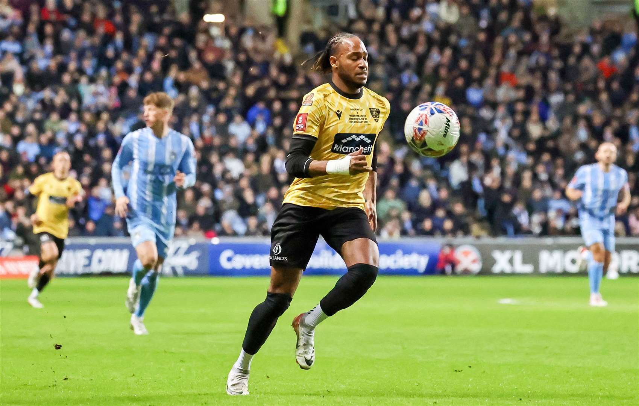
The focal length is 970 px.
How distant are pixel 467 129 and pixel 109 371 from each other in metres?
18.8

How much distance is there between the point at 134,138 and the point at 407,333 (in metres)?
3.81

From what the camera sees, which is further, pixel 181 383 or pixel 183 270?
pixel 183 270

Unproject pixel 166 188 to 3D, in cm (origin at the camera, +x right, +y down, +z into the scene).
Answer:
(-173, -16, 1094)

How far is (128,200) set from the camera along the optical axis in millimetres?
10273

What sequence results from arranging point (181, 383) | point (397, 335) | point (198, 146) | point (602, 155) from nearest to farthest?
point (181, 383)
point (397, 335)
point (602, 155)
point (198, 146)

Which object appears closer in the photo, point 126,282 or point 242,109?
point 126,282

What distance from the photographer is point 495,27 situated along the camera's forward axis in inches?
1124

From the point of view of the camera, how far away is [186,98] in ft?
79.0

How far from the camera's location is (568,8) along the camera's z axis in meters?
31.2

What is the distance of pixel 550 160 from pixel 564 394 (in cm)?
1934

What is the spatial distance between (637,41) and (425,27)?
638 cm

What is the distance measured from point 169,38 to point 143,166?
51.2ft

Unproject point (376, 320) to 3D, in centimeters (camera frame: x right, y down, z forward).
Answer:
(75, 155, 1270)

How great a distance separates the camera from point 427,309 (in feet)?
46.9

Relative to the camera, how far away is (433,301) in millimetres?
15805

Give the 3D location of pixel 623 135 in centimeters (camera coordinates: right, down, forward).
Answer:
(833, -186, 2645)

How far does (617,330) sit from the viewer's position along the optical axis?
1142 centimetres

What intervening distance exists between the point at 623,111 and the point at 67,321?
19.2m

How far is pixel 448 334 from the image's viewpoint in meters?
11.1

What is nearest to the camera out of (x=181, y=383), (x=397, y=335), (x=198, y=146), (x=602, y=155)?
(x=181, y=383)

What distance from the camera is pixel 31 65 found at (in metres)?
23.8

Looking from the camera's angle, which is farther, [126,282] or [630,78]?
[630,78]
